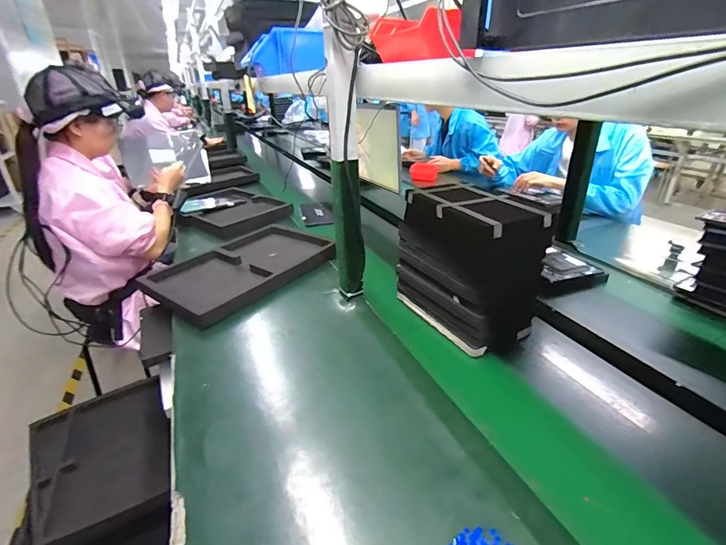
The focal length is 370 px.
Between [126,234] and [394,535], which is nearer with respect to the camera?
[394,535]

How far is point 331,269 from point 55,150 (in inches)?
31.45

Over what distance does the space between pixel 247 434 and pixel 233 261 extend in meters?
0.573

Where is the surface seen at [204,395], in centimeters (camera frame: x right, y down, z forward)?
(-25.6, 20.0, 61.1)

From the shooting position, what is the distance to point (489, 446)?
491 mm

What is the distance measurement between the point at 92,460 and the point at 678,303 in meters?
1.535

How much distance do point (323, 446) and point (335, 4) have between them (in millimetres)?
642

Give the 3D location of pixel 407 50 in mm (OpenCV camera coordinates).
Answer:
(73, -367, 618)

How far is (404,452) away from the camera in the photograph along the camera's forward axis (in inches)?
19.63

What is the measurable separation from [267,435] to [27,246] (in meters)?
1.003

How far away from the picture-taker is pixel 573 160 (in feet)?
3.277

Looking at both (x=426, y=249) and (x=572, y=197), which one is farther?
(x=572, y=197)

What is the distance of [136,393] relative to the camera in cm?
121.1

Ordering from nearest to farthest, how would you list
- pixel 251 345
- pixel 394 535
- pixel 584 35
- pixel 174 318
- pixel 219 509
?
pixel 584 35, pixel 394 535, pixel 219 509, pixel 251 345, pixel 174 318

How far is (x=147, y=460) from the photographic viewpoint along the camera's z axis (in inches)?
42.69

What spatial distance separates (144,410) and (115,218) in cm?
58.8

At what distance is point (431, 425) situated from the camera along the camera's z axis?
0.531 meters

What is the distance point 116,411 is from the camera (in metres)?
1.149

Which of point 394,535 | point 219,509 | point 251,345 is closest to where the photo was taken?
point 394,535

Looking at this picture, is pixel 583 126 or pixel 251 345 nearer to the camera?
pixel 251 345

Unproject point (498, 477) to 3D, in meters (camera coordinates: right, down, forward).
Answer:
(0.165, 0.250, 0.453)

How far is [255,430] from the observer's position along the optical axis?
1.787 feet

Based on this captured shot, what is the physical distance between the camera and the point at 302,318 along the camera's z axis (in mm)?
775
